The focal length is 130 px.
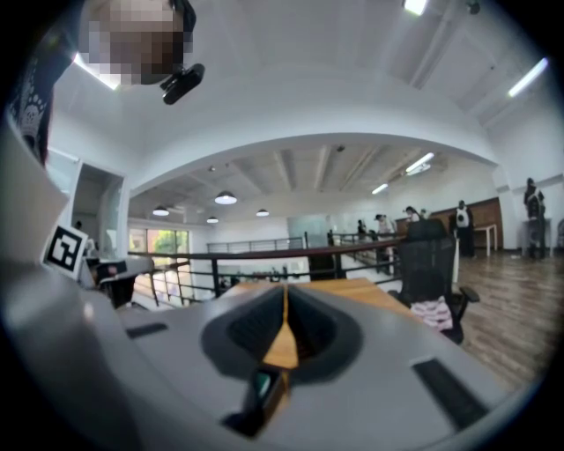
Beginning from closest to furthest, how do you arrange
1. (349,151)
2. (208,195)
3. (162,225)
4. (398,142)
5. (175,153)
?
(398,142) < (175,153) < (349,151) < (162,225) < (208,195)

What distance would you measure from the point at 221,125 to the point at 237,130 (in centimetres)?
33.0

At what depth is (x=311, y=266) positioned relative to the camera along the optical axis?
5.01 meters

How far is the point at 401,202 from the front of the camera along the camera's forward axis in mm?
4572

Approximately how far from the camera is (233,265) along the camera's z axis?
247.04 inches

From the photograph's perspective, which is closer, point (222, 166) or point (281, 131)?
point (281, 131)

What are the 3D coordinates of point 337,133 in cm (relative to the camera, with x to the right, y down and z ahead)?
(57.4, -95.4, 123.8)

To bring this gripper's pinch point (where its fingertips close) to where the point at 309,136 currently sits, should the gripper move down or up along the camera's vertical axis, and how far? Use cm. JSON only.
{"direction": "up", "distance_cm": 97.4}

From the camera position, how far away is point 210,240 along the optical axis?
6.39 metres

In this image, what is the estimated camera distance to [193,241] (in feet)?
19.89

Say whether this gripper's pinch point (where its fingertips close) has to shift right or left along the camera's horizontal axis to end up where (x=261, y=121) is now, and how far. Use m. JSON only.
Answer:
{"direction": "left", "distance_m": 0.285}

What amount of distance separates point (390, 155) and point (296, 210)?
441.3 cm

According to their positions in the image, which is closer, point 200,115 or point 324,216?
point 200,115

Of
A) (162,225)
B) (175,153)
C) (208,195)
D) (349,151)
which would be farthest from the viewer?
(208,195)

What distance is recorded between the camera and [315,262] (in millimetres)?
5255

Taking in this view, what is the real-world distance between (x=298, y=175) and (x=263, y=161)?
1.78 metres

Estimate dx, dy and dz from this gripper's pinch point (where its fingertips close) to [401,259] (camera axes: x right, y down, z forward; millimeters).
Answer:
(1007, 280, 796)

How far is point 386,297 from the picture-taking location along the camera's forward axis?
1.798 ft

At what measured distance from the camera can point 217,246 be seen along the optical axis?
6.25m

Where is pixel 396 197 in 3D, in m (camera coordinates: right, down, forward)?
(4.949, -1.030, 4.869)

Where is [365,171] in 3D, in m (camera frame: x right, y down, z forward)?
(3.279, -2.031, 4.778)

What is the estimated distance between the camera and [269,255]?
1233 millimetres

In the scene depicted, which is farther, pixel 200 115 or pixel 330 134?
pixel 200 115

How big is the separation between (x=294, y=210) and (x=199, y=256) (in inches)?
202.97

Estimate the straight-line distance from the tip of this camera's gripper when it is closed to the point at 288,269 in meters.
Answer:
6.30

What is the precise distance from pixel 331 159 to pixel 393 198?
3522 mm

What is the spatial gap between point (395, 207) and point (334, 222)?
2.88 m
